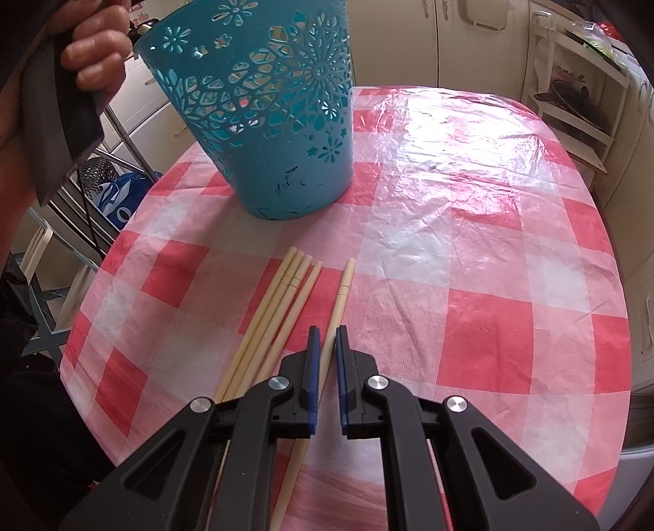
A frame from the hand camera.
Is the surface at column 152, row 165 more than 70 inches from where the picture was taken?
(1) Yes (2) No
(2) No
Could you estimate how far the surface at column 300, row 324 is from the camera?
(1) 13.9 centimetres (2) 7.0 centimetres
(1) 13.9 centimetres
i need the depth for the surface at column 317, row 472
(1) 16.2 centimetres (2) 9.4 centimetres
(2) 9.4 centimetres
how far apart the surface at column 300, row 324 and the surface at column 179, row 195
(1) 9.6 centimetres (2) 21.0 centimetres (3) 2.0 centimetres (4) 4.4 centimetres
(2) 21.0 centimetres
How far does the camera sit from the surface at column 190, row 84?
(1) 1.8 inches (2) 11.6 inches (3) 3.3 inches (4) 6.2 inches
(3) 3.3 inches
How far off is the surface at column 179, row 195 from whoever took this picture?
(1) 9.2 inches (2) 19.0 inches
(1) 9.2 inches
